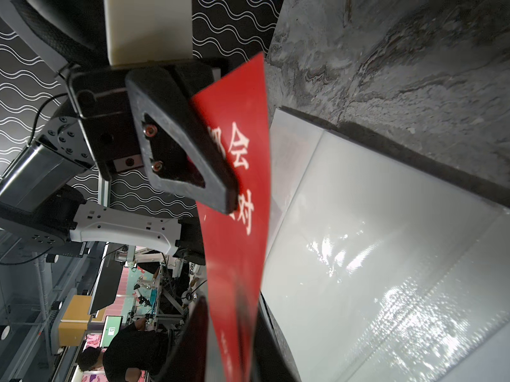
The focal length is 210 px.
1. What's the left-right and up-down distance between where the gripper is pointing and the red card @ column 230, row 105 (meters)?
Slide 0.001 m to the right and 0.079 m up.
2. How far does the hand have to reach forward to get level with the red card @ column 230, row 105 (meters)?
Roughly 0.011 m ahead of the tips.
